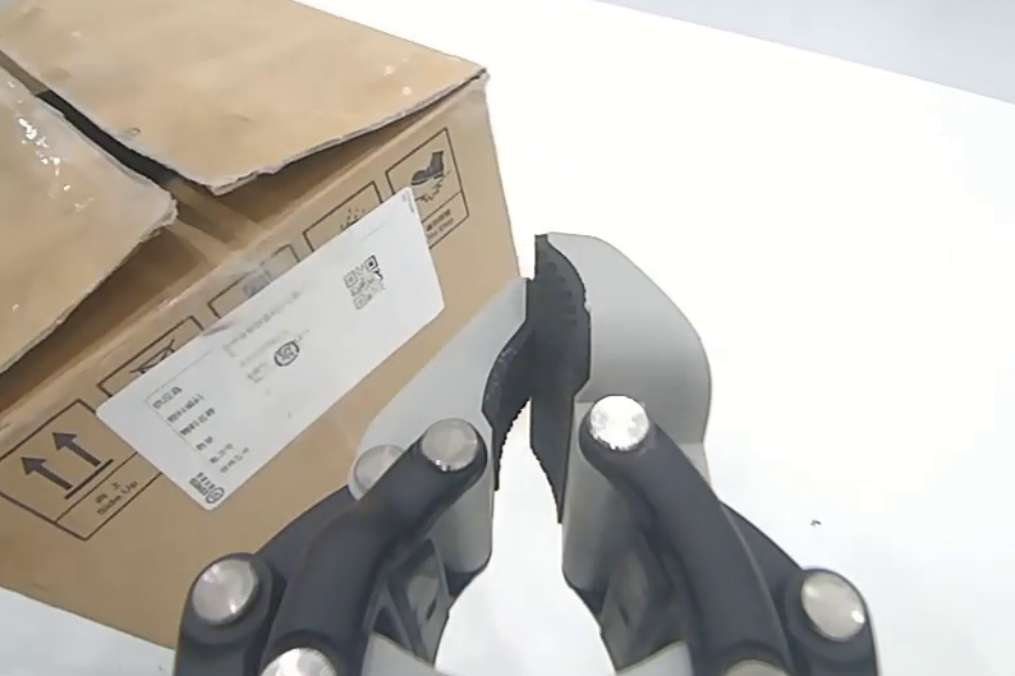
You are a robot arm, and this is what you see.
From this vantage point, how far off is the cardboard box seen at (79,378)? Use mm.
175 mm
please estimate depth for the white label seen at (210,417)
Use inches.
8.6 in
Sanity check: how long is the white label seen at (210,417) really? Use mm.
127 mm
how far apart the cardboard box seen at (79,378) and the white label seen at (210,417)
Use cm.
5.0 cm
